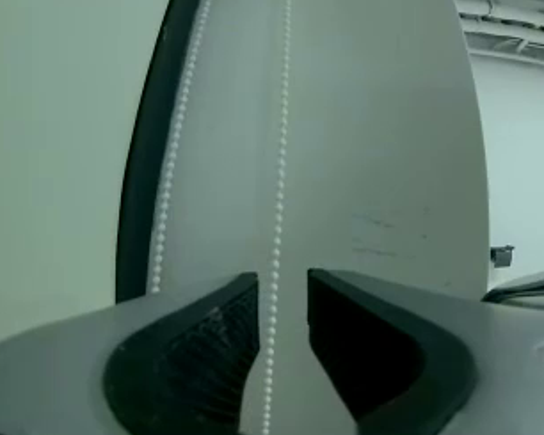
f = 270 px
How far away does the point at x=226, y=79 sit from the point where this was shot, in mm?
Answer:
It's about 179mm away.
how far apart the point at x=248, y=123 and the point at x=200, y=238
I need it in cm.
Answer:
About 8.6cm.
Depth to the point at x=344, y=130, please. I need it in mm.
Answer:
About 165mm from the camera.
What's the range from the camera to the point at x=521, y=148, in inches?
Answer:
Depth: 55.1in.
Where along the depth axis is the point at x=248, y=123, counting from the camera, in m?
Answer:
Maybe 0.177m.
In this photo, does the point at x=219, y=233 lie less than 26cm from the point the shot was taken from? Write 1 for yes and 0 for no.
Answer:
1
